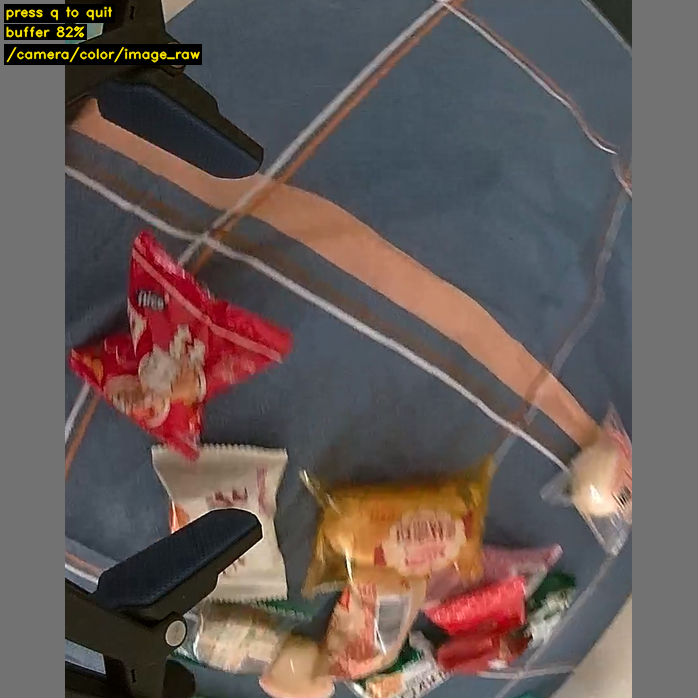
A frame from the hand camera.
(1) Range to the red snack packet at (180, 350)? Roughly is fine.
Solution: About 13 cm
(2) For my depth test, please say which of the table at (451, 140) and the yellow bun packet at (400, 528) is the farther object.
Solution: The table
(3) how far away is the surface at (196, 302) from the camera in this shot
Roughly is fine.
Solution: About 13 cm
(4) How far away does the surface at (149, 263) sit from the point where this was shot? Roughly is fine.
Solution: About 12 cm
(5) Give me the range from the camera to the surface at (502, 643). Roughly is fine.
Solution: About 20 cm
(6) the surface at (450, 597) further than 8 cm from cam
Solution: Yes
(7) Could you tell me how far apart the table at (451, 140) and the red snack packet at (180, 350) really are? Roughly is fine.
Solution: About 18 cm
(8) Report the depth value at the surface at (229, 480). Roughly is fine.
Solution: About 16 cm
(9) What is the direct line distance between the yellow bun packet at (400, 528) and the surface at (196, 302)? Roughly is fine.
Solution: About 13 cm
